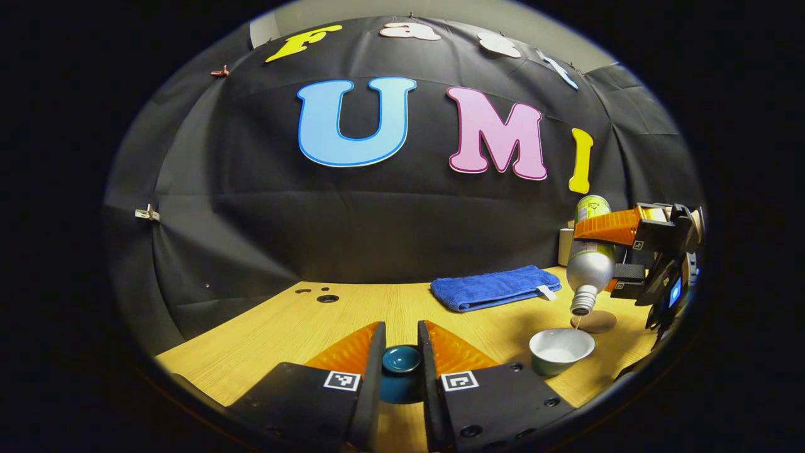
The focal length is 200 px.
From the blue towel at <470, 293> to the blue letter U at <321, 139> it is 54.3 centimeters.
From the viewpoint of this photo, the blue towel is 40.2 centimeters away.
